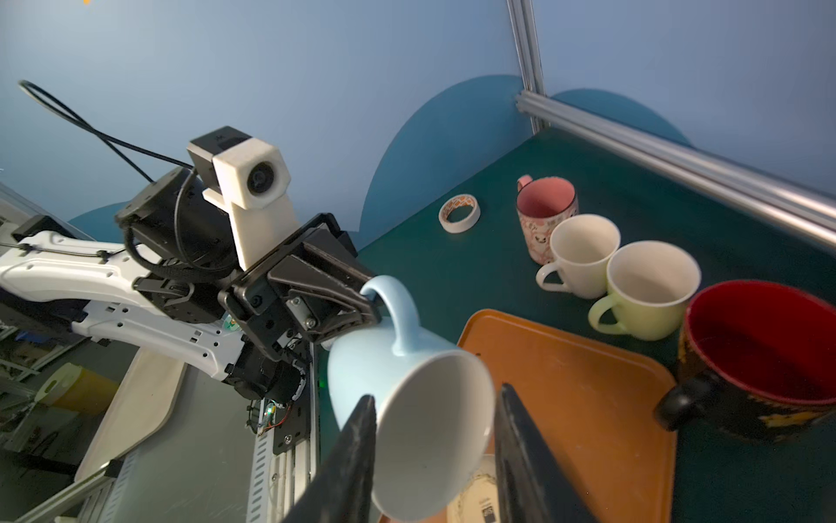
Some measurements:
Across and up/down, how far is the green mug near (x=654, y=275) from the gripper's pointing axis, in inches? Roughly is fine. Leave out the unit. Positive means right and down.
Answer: [11, 4]
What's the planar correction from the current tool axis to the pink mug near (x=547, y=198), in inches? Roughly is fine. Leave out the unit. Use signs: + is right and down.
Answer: [8, 3]
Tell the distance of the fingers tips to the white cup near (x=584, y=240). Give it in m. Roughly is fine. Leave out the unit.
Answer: 0.39
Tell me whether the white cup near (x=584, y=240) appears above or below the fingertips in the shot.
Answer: above
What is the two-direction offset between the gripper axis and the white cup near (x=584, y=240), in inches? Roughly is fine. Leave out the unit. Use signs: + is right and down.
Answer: [9, 4]
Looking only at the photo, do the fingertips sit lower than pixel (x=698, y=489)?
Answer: no
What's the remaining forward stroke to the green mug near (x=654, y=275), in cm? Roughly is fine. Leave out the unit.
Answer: 22
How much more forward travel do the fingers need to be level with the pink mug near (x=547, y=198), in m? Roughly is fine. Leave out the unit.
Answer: 0.38
